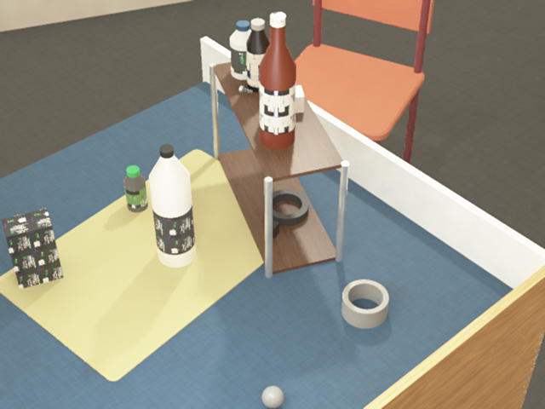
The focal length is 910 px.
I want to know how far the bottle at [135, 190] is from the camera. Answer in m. 2.16m
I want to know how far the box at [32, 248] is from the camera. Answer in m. 1.96m
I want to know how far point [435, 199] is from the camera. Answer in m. 2.09m
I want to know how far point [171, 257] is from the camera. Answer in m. 2.05m
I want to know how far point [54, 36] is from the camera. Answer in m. 4.16m
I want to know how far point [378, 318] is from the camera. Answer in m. 1.93m
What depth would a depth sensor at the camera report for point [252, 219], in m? 2.18m
